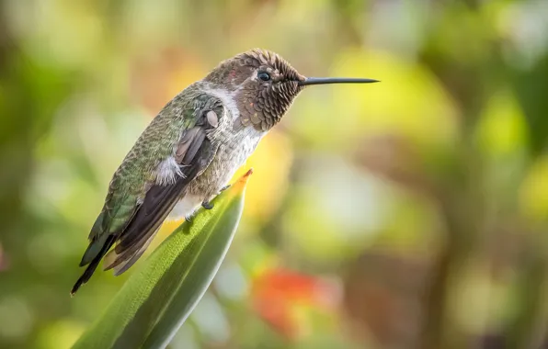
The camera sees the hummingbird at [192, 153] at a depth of 0.229 m.
